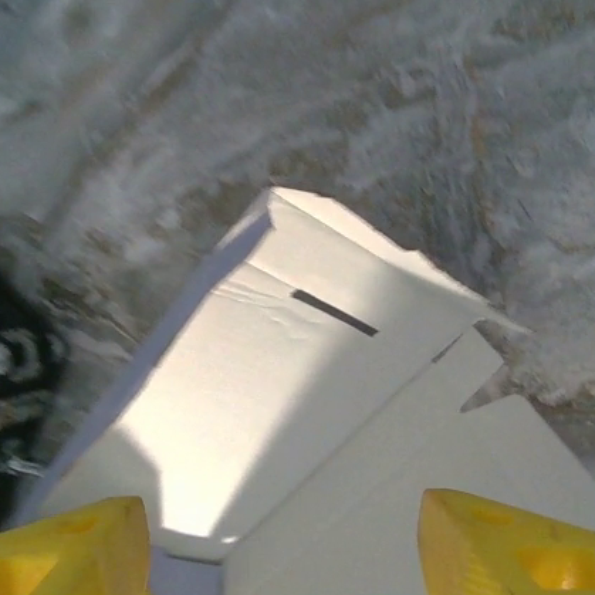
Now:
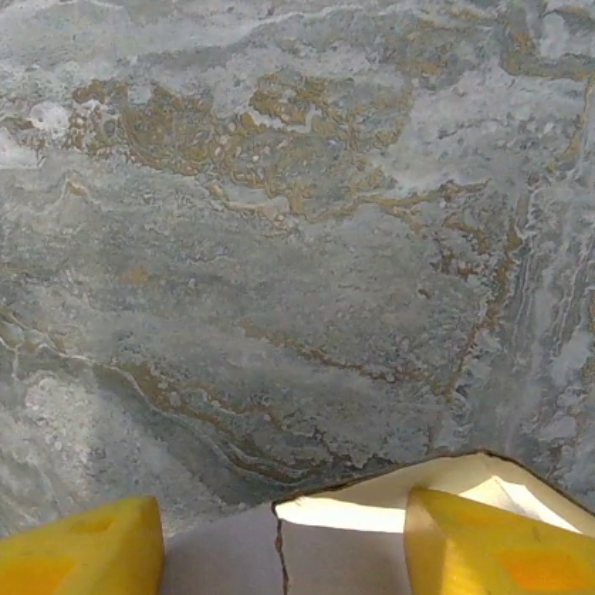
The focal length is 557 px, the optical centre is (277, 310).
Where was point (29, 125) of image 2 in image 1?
[159, 227]
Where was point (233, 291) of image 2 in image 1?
hidden
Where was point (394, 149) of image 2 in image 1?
[347, 170]
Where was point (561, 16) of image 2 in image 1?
[407, 73]
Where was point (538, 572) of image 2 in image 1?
on the gripper
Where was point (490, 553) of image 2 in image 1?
on the gripper
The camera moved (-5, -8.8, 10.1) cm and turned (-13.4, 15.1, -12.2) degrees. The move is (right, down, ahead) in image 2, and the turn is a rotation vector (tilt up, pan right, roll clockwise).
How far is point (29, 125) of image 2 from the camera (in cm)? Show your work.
Match in image 1: (159, 227)
Lens distortion: small
Without the rotation = (159, 227) rotated by (13.4, -15.1, 12.2) degrees = (17, 25)
Parallax in y = 25 − 125 = -100 px
Pixels from centre = 25 − 310 = -285 px
Depth = (focal length × move down − pixels from centre × move ahead) ÷ parallax = (557 × (-8.8) − (-285) × 10.1) ÷ (-100) = (-4901.6 − (-2878.5)) ÷ (-100) = -2023.1 ÷ (-100) = 20.2 cm
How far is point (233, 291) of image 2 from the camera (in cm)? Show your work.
Match in image 1: hidden, so can't triangulate
Depth by eye ≈ 19.5 cm
